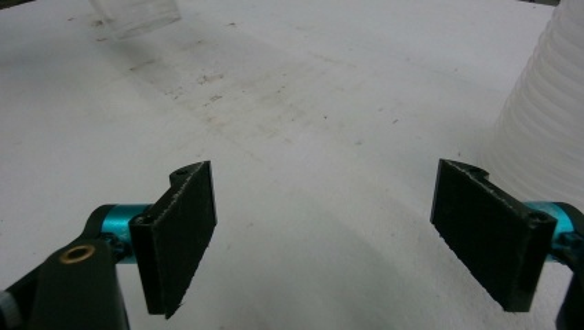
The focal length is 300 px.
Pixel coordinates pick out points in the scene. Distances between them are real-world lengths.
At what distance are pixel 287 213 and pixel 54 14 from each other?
429 mm

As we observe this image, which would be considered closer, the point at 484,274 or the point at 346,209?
the point at 484,274

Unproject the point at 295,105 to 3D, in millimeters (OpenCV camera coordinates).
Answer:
(3, -41, 208)

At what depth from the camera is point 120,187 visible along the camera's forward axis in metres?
0.161

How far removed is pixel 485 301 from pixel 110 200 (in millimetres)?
176

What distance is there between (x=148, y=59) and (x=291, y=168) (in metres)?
0.193

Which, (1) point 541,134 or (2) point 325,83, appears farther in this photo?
(2) point 325,83

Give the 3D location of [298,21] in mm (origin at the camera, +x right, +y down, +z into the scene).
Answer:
(7, -153, 318)

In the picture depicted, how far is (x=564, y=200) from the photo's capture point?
12.3 cm

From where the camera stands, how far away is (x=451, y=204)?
0.091 m

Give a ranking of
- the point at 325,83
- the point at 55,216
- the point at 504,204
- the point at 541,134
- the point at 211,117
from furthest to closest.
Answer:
the point at 325,83 > the point at 211,117 > the point at 55,216 > the point at 541,134 > the point at 504,204

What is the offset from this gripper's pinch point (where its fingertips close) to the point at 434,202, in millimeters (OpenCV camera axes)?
(40, 7, -10)

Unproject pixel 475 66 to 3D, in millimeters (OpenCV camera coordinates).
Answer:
(144, -77, 232)

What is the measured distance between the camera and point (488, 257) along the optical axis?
7.6cm

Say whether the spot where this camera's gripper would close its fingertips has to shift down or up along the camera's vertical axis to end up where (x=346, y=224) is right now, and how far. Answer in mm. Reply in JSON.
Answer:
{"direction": "down", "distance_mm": 21}

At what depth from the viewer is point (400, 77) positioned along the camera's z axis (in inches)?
8.93

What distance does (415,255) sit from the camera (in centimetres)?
12.7

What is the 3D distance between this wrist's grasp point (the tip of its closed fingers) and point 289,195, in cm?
4.2

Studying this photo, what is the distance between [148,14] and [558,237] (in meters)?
0.422

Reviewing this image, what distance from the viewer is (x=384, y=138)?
7.06 inches

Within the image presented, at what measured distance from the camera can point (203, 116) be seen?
8.03 inches

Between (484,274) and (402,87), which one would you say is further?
(402,87)

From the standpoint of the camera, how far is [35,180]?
168 millimetres

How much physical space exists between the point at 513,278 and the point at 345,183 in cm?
9.2

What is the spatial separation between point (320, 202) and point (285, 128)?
6.2 cm

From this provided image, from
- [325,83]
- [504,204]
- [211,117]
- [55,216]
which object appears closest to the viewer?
[504,204]

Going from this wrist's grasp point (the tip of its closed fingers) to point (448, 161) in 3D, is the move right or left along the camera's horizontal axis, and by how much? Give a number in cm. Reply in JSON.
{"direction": "right", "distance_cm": 4.0}
